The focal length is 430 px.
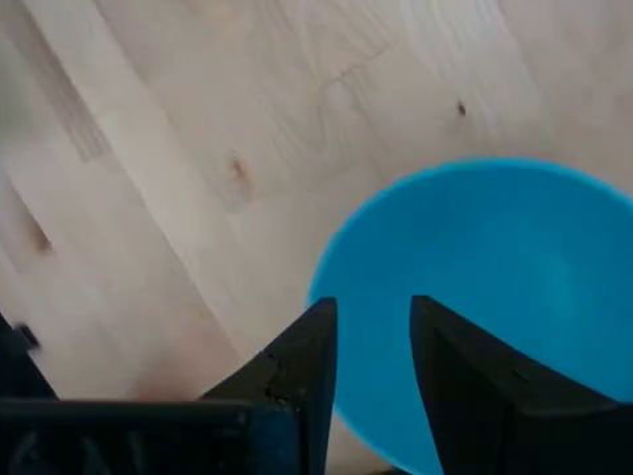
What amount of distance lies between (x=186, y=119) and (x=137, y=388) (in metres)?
0.209

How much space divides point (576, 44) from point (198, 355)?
287mm

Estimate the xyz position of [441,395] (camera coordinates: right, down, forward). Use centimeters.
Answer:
(2.4, 3.1, 8.2)

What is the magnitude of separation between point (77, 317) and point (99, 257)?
0.060m

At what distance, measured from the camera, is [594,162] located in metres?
0.195

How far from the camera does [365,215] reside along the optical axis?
6.88 inches

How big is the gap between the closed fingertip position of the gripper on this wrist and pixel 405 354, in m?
0.131

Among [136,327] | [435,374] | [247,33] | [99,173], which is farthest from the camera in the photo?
[136,327]

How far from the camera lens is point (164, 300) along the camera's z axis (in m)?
0.299

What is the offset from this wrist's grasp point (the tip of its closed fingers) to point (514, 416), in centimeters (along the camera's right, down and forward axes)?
(1.2, 0.5, -5.3)

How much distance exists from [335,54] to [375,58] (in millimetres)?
21

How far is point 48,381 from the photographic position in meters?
0.362

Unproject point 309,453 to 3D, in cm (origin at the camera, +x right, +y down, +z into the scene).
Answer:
(-0.1, 3.3, 6.4)

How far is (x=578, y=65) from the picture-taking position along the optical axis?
18.9 centimetres

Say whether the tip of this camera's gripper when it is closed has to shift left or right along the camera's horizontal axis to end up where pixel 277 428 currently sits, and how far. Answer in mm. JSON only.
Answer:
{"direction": "left", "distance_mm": 18}

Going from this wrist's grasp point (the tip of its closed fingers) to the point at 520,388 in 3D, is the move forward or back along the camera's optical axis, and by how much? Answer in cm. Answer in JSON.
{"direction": "back", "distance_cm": 4.9}

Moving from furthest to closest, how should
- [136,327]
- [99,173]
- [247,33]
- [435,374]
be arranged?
[136,327] > [99,173] > [247,33] > [435,374]

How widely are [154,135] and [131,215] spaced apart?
5.9 centimetres

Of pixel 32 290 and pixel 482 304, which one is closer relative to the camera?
pixel 482 304

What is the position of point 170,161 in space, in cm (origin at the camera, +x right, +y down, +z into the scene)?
(-9.1, -4.7, 26.8)

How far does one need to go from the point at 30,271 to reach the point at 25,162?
84 mm

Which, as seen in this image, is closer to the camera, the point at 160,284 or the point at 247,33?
the point at 247,33

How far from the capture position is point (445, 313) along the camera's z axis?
3.61 inches

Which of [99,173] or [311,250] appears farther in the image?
[99,173]

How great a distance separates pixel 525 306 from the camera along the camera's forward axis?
221 millimetres

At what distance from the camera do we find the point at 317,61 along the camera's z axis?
0.741ft

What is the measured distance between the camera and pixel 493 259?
0.219 m
